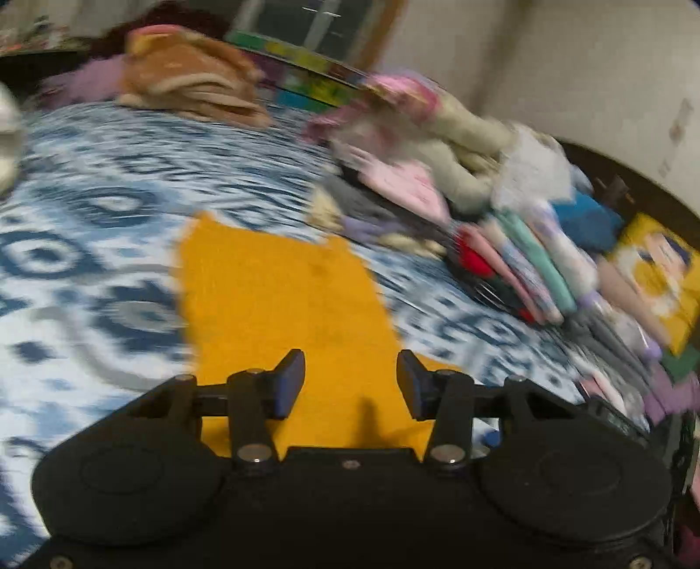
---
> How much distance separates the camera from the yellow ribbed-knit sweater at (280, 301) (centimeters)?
30.1 cm
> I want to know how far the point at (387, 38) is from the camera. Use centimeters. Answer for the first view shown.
145.7 cm
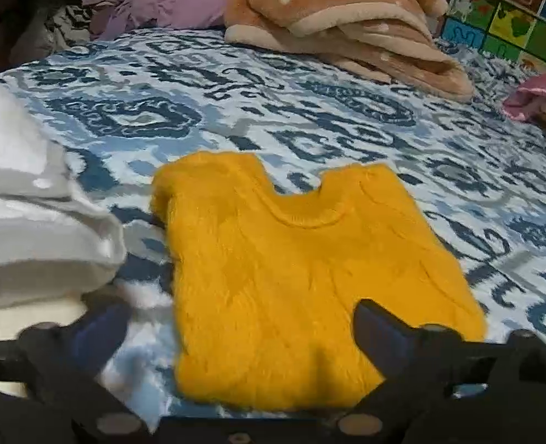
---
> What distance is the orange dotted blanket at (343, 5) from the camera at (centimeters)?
69.8 cm
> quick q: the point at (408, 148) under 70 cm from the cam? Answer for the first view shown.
No
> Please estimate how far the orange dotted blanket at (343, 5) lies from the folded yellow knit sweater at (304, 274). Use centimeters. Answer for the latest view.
65.4 cm
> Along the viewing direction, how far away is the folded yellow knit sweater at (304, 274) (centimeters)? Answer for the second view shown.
22.8 cm
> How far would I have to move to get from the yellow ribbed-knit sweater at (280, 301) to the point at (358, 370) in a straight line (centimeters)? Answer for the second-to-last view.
10.1 cm
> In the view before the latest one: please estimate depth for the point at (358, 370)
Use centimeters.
25.3 cm
